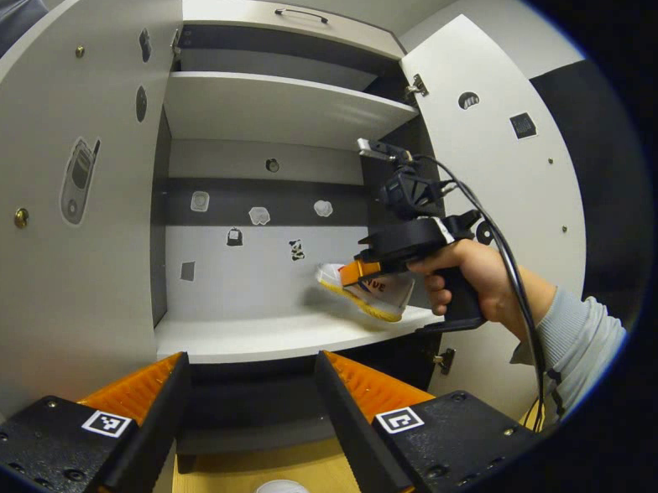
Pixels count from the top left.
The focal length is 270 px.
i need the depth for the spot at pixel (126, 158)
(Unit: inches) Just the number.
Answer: 5.9
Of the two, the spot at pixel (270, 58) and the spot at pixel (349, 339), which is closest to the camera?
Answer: spot at pixel (349, 339)
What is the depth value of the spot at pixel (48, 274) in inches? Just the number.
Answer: 2.3
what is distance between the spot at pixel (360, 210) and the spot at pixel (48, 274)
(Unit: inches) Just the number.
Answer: 26.6
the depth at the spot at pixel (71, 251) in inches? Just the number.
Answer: 3.2
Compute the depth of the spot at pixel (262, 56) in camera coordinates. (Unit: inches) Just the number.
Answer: 17.0
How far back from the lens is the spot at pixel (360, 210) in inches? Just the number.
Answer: 27.4
